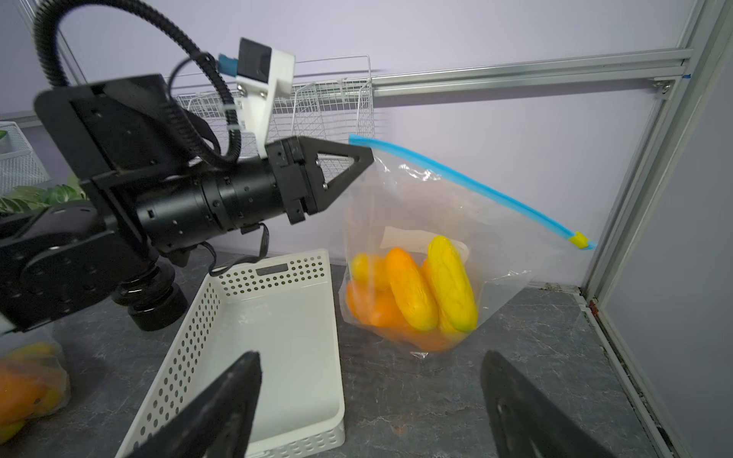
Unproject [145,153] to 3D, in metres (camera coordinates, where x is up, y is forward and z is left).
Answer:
(0.039, 0.155, 0.135)

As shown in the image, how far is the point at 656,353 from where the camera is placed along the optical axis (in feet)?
1.354

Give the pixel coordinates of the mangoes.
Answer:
(451, 281)

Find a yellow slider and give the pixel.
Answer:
(579, 239)

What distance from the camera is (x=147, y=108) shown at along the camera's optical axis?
0.146 metres

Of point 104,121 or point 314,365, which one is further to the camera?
point 314,365

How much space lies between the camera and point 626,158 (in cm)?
39.8

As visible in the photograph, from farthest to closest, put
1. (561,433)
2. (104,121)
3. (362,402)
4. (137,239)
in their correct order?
(362,402), (137,239), (104,121), (561,433)

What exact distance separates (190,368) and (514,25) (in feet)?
2.311

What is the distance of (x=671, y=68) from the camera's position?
0.317m

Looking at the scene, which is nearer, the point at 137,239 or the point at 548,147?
the point at 137,239

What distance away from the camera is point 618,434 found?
0.332 m

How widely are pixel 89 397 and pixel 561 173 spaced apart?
0.872 m

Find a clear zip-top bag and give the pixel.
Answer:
[417, 207]

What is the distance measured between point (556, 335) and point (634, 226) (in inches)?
8.55

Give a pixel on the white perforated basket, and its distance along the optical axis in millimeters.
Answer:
(273, 273), 544 millimeters

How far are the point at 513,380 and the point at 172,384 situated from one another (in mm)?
488

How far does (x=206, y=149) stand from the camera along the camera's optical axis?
0.568 ft

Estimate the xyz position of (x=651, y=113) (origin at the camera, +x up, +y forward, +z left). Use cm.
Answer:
(14.5, 36.5, -40.5)

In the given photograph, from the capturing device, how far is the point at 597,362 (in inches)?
16.08

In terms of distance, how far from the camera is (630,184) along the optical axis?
41.1 centimetres
